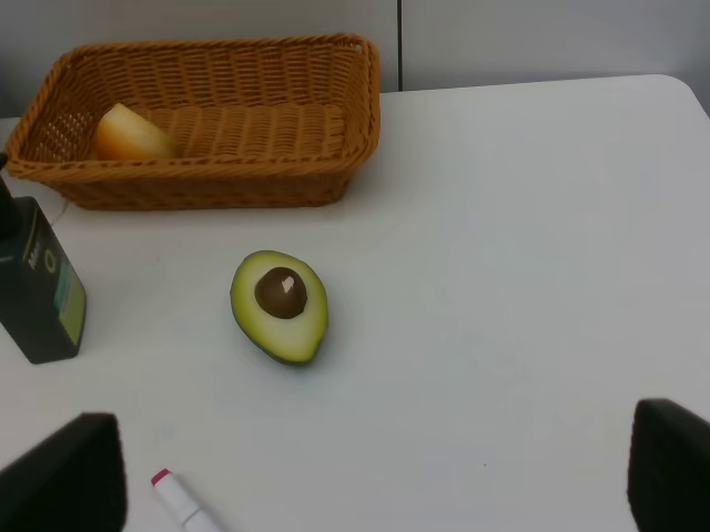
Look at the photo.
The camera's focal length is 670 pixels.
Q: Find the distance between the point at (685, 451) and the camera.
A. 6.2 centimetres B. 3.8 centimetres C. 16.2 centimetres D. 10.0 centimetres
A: D.
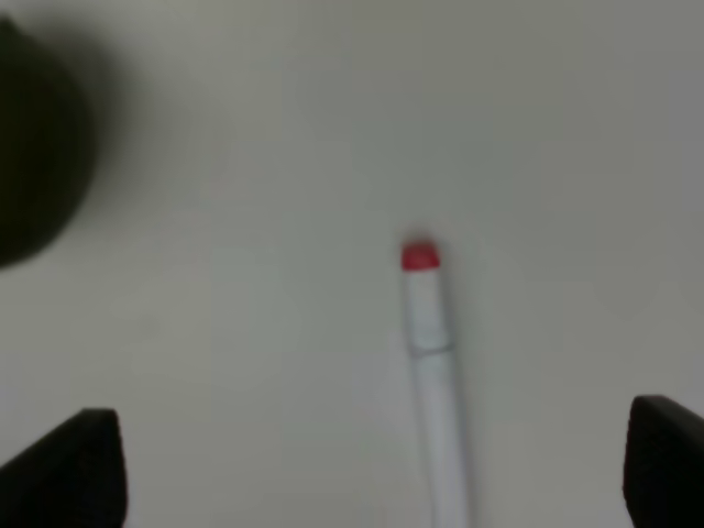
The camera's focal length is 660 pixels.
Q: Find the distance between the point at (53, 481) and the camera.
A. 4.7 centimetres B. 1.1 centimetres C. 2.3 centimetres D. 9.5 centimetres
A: D.
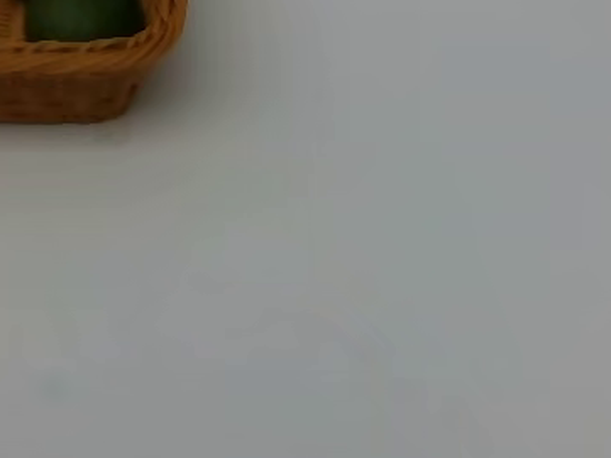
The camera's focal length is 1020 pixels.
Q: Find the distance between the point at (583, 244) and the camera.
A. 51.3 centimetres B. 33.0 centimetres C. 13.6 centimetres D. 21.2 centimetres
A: A.
